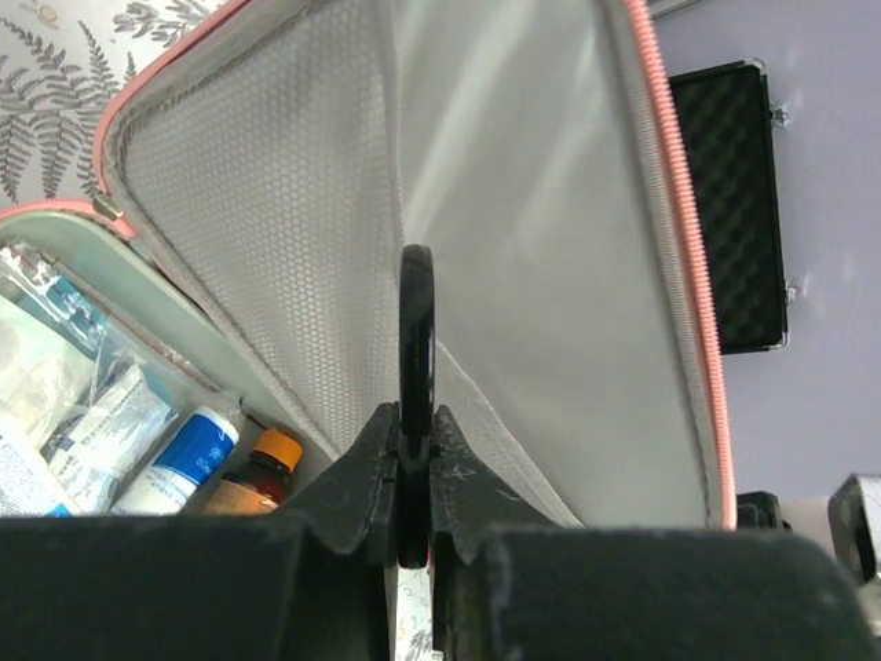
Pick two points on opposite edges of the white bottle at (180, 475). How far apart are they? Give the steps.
Real span ~ 2.6 cm
Endpoints: (158, 456), (194, 488)
Span in the image = sqrt((194 - 158)**2 + (488 - 456)**2) = 48 px
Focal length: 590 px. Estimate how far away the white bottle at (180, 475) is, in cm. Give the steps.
Distance = focal length * real span / span in the image = 590 * 2.6 / 48 = 32.0 cm
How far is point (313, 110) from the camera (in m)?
0.175
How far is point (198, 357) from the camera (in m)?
0.337
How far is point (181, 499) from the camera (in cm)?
32.4
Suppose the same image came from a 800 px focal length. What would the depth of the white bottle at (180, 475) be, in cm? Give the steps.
Distance = focal length * real span / span in the image = 800 * 2.6 / 48 = 43.3 cm
